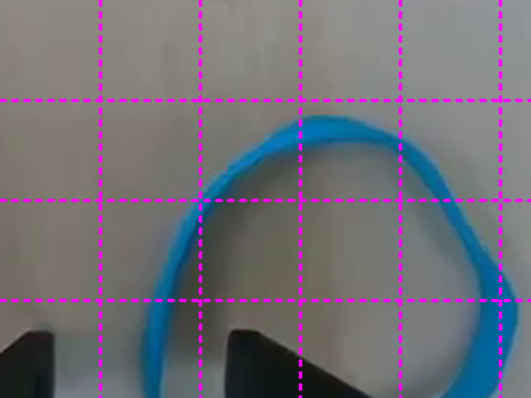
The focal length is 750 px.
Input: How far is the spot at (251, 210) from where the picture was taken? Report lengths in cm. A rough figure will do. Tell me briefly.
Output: About 11 centimetres.
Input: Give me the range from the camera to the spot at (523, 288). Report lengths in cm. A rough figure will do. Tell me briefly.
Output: I'd say 13 centimetres.
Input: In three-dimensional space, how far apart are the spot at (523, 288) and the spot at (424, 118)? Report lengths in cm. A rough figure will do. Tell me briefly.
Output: Best guess: 4 centimetres.
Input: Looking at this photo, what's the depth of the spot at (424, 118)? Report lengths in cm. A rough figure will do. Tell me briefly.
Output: Depth: 12 centimetres.
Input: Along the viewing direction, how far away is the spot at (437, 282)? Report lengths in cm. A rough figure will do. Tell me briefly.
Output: Somewhere near 13 centimetres.
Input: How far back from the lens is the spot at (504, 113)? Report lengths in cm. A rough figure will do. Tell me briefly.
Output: Approximately 12 centimetres.
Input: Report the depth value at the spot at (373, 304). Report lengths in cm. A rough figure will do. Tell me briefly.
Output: The camera is 12 centimetres from the spot at (373, 304).
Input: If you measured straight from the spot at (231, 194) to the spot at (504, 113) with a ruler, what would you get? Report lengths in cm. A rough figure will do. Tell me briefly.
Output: It comes to 4 centimetres.
